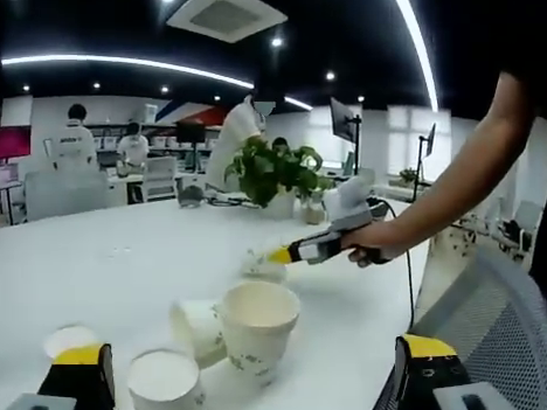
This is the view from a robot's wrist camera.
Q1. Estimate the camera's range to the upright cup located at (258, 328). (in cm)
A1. 17.8 centimetres.

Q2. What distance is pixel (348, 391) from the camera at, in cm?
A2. 19.8 centimetres.

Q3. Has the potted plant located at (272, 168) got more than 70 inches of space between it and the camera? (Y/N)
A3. N.

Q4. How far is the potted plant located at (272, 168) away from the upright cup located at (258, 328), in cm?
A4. 70.8 centimetres.

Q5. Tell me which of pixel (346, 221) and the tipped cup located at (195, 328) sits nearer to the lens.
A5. The tipped cup located at (195, 328).

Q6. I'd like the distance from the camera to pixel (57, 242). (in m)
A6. 0.522 metres.

